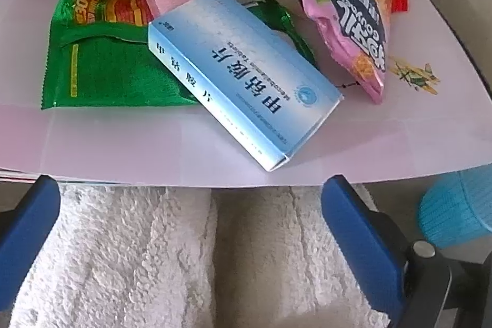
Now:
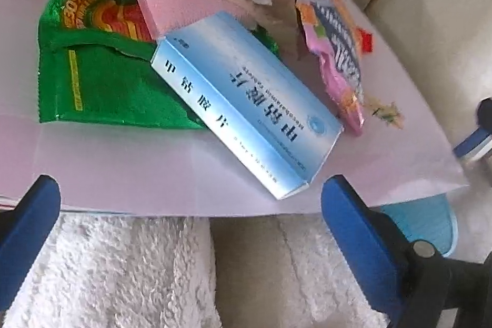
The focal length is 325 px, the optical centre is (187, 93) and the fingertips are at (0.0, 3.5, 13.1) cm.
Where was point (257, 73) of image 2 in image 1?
[243, 46]
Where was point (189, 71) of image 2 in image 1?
[174, 52]
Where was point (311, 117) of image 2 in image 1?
[300, 87]
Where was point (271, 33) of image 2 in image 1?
[281, 2]
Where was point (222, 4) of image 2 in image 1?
out of view
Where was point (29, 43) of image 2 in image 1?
[42, 42]
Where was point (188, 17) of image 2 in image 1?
out of view
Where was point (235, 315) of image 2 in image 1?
[243, 287]
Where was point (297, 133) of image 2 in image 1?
[280, 105]
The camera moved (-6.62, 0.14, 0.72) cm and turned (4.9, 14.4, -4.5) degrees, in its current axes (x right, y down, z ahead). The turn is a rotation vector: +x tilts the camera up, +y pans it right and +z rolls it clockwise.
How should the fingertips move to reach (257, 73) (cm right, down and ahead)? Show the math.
Same point in image 1: (243, 46)
Lens distortion: small
Without the rotation = (243, 46) rotated by (-4.9, -14.4, 4.5) degrees = (163, 76)
Parallax in x = 163 - 257 = -94 px
Pixels from centre = 163 - 187 = -24 px
Depth = (focal length * move right - pixels from centre * move ahead) / parallax = (325 * (-6.62) - (-24) * 0.72) / (-94) = (-2151.5 - (-17.28)) / (-94) = -2134.22 / (-94) = 22.7 cm
Right of the camera = (x - centre x) * depth / focal length = (257 - 187) * 22.7 / 325 = 4.9 cm
Down from the camera = (y - centre y) * depth / focal length = (73 - 93) * 22.7 / 325 = -1.4 cm
Offset = (right, down, depth) - fingertips = (4.9, -1.4, 22.7) - (0.0, 3.5, 13.1) = (4.9, -4.9, 9.6) cm
Between the fingers? no
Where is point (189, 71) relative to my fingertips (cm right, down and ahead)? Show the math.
Same point in image 1: (174, 52)
Lens distortion: small
Without the rotation = (174, 52) rotated by (-4.9, -14.4, 4.5) degrees = (92, 75)
Parallax in x = 92 - 189 = -97 px
Pixels from centre = 92 - 187 = -95 px
Depth = (focal length * move right - pixels from centre * move ahead) / parallax = (325 * (-6.62) - (-95) * 0.72) / (-97) = (-2151.5 - (-68.4)) / (-97) = -2083.1 / (-97) = 21.5 cm
Right of the camera = (x - centre x) * depth / focal length = (189 - 187) * 21.5 / 325 = 0.1 cm
Down from the camera = (y - centre y) * depth / focal length = (71 - 93) * 21.5 / 325 = -1.5 cm
Offset = (right, down, depth) - fingertips = (0.1, -1.5, 21.5) - (0.0, 3.5, 13.1) = (0.1, -5.0, 8.4) cm
Between the fingers? no
